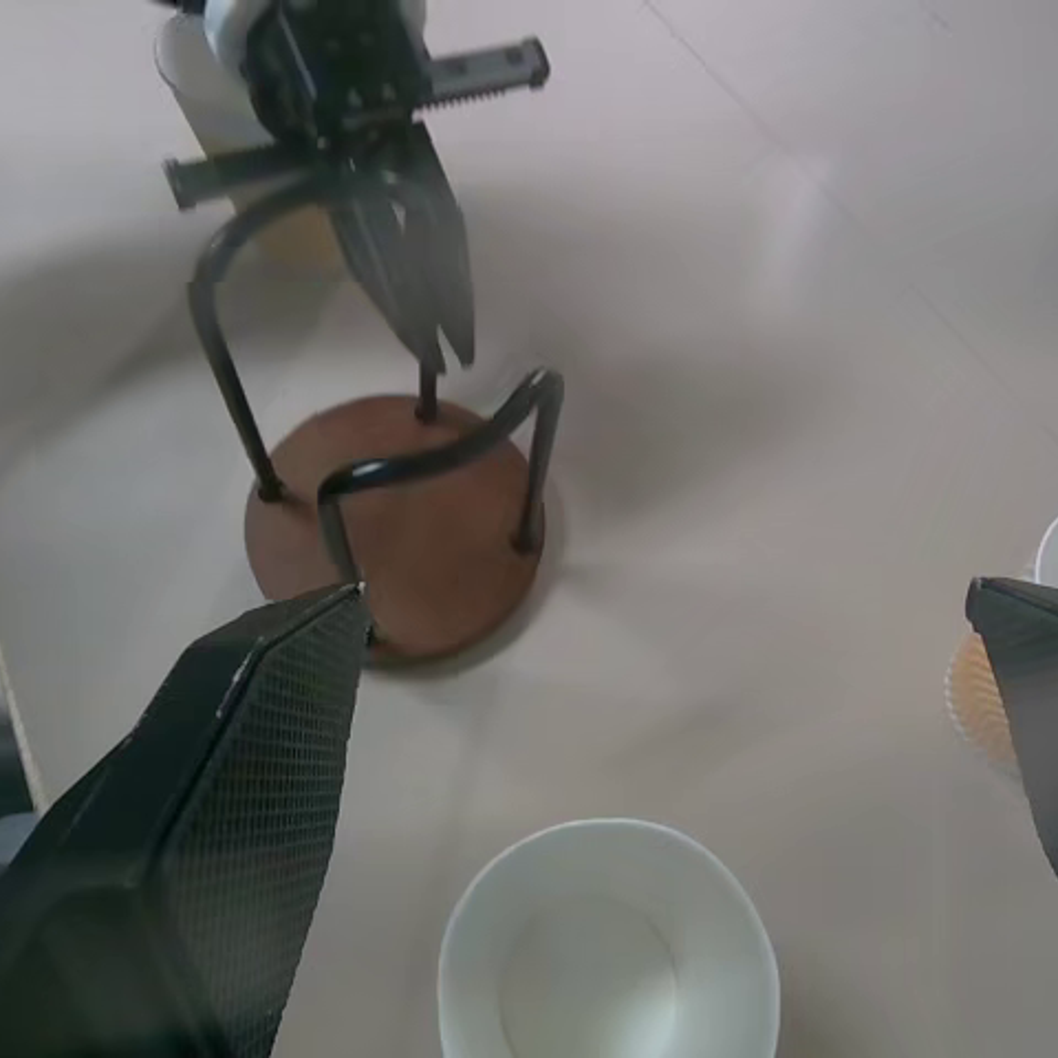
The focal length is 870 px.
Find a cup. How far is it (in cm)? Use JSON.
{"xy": [607, 937], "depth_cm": 25.6}
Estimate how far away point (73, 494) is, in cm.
31.7
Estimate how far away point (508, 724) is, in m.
0.287
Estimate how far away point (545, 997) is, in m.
0.249
